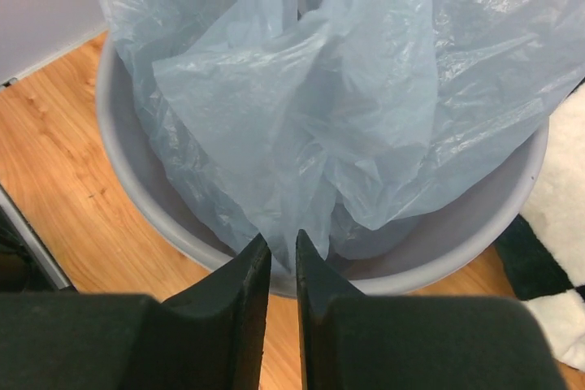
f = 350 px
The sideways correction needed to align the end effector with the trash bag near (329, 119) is 20 millimeters to the right.
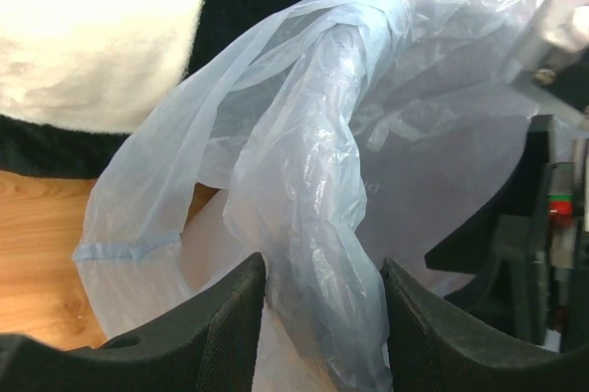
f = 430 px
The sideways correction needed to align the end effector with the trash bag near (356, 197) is 11 millimeters to the right.
